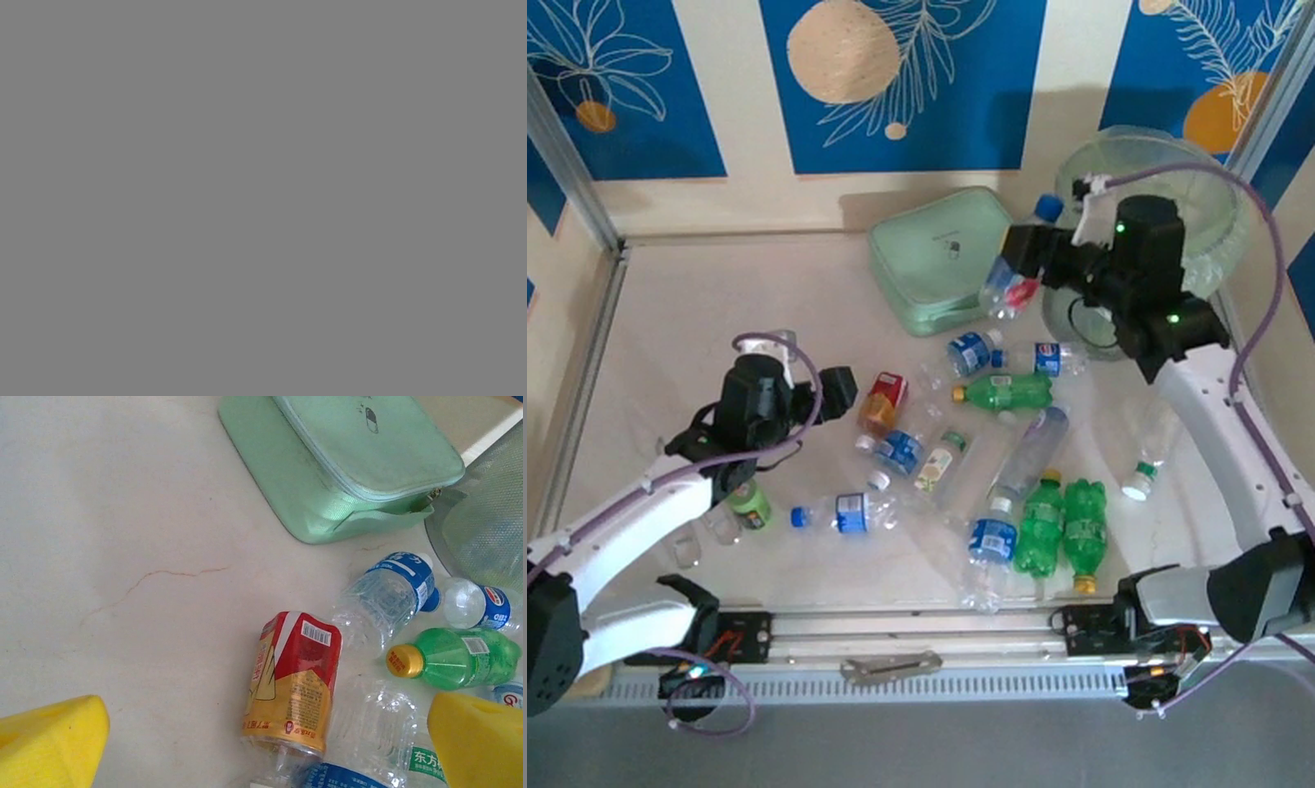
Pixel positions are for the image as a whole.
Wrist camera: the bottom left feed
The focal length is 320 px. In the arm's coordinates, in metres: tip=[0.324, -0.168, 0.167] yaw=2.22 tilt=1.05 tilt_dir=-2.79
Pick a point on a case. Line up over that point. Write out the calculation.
Case: at (359, 462)
Going straight down, the gripper lands at: (165, 748)
Gap right in the image: about 0.130 m
Gap up in the image: about 0.242 m
Image right, in the arm's axes = (cos(yaw), sin(yaw)) = (cos(2.22), sin(2.22)) = (-0.605, 0.797)
Image up, in the arm's axes = (-sin(yaw), cos(yaw)) = (-0.797, -0.605)
Move = gap right * image right + gap up * image up = 0.130 * (-0.605, 0.797) + 0.242 * (-0.797, -0.605) = (-0.272, -0.043) m
Goal = tip + move = (0.324, -0.168) + (-0.272, -0.043) = (0.052, -0.211) m
Length of the move = sqrt((-0.272)^2 + (-0.043)^2) = 0.275 m
Lined up before the move (within 0.02 m)? 0.275 >= 0.02, so no
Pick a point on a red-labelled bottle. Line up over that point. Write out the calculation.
Red-labelled bottle: at (294, 682)
Going straight down, the gripper lands at: (165, 748)
Gap right in the image: about 0.067 m
Gap up in the image: about 0.037 m
Image right, in the arm's axes = (cos(yaw), sin(yaw)) = (cos(2.22), sin(2.22)) = (-0.605, 0.797)
Image up, in the arm's axes = (-sin(yaw), cos(yaw)) = (-0.797, -0.605)
Move = gap right * image right + gap up * image up = 0.067 * (-0.605, 0.797) + 0.037 * (-0.797, -0.605) = (-0.070, 0.031) m
Goal = tip + move = (0.324, -0.168) + (-0.070, 0.031) = (0.254, -0.137) m
Length of the move = sqrt((-0.070)^2 + 0.031^2) = 0.077 m
Lined up before the move (within 0.02 m)? 0.077 >= 0.02, so no
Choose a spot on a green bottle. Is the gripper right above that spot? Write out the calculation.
Green bottle: at (458, 657)
Going straight down, the gripper lands at: (165, 748)
Gap right in the image: about 0.241 m
Gap up in the image: about 0.076 m
Image right, in the arm's axes = (cos(yaw), sin(yaw)) = (cos(2.22), sin(2.22)) = (-0.605, 0.797)
Image up, in the arm's axes = (-sin(yaw), cos(yaw)) = (-0.797, -0.605)
Move = gap right * image right + gap up * image up = 0.241 * (-0.605, 0.797) + 0.076 * (-0.797, -0.605) = (-0.206, 0.146) m
Goal = tip + move = (0.324, -0.168) + (-0.206, 0.146) = (0.118, -0.022) m
Length of the move = sqrt((-0.206)^2 + 0.146^2) = 0.252 m
Lined up (within 0.02 m)? 0.252 >= 0.02, so no
